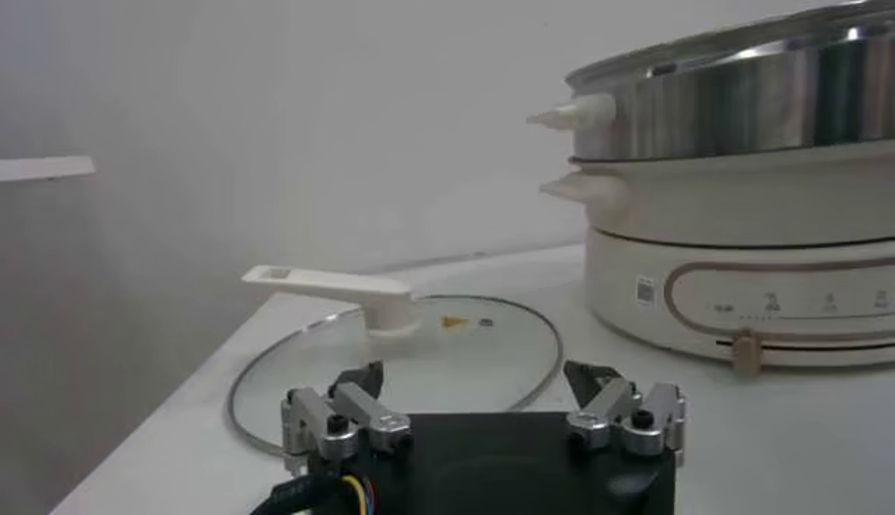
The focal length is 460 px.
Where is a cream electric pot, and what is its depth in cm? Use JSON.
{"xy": [741, 288], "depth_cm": 28.8}
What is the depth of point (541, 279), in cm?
57.2
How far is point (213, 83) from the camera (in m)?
0.65
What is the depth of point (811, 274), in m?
0.27
